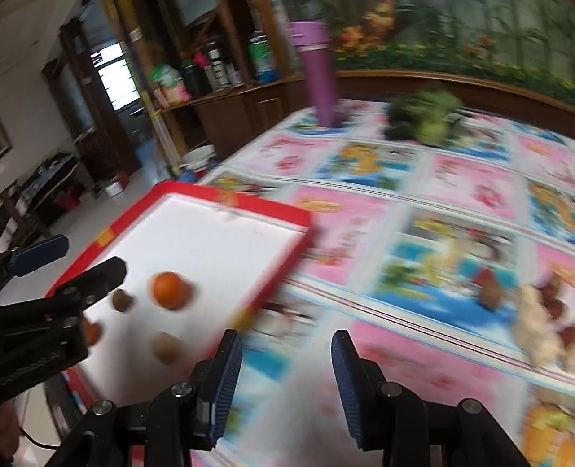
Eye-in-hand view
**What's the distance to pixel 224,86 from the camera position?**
The depth is 1523 mm.

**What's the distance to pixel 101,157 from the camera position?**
The depth is 3072 mm.

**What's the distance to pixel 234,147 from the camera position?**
The depth is 1604 mm.

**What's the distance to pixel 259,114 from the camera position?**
The depth is 1396 mm.

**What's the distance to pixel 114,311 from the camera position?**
The depth is 233 mm.

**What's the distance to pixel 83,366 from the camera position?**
The depth is 190 mm.

